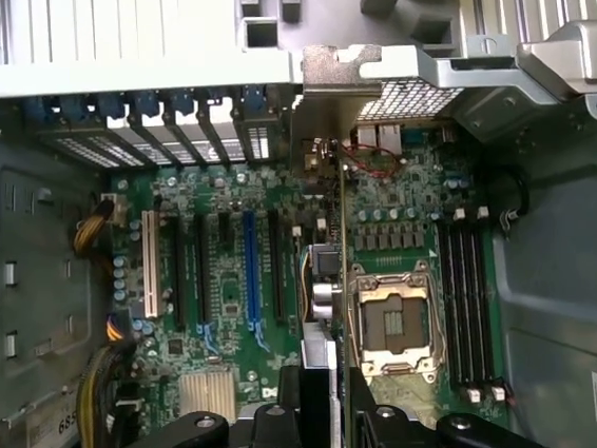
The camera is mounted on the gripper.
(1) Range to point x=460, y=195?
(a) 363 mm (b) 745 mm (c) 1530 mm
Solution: (a)
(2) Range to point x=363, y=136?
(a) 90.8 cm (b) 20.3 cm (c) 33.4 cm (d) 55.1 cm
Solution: (c)
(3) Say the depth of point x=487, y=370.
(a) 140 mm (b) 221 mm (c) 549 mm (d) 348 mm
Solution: (d)
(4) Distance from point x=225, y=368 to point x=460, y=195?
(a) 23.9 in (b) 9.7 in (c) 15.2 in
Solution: (b)
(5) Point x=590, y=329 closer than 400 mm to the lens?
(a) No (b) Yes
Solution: (b)
